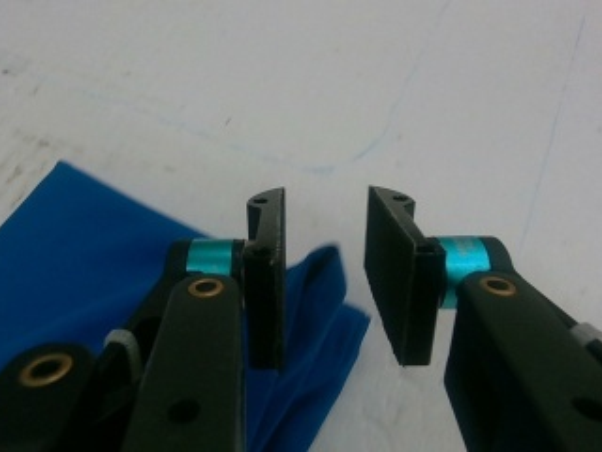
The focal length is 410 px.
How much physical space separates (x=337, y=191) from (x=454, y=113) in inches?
2.85

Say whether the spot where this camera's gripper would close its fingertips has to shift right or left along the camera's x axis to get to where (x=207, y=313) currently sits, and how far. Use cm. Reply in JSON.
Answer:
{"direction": "left", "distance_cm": 1.9}

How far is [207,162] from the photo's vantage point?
19.9 centimetres

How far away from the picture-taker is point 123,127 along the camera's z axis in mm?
215

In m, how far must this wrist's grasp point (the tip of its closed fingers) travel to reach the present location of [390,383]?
0.066

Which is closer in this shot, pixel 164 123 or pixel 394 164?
pixel 394 164

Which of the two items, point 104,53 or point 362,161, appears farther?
point 104,53

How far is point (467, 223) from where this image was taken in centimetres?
17.4

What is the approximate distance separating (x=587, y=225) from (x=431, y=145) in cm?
7.1

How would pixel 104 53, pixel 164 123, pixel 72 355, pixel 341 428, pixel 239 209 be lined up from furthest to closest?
pixel 104 53 → pixel 164 123 → pixel 239 209 → pixel 341 428 → pixel 72 355

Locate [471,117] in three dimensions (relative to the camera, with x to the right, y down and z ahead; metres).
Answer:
(0.082, -0.052, 0.201)

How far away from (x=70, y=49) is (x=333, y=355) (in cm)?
24.5

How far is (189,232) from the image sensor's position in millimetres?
174

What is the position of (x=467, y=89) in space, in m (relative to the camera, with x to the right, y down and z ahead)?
(0.084, -0.069, 0.210)

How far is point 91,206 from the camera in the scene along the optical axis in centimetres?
18.5

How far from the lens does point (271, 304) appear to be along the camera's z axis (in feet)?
0.276

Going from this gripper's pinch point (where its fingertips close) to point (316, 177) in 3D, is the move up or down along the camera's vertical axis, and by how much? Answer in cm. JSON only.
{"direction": "up", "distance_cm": 2.9}

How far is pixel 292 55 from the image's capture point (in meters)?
0.231

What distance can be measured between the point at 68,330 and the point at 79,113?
0.126 metres

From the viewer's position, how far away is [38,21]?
0.879ft

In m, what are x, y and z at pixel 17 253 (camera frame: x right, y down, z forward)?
(-0.128, 0.012, 0.179)

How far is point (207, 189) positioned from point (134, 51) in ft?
0.387

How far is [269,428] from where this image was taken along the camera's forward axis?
13.7 cm

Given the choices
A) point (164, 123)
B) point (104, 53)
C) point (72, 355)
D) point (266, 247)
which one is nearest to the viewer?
point (72, 355)

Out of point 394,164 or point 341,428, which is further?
point 394,164

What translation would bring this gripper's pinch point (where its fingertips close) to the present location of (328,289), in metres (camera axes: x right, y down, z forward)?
(0.006, 0.018, 0.044)
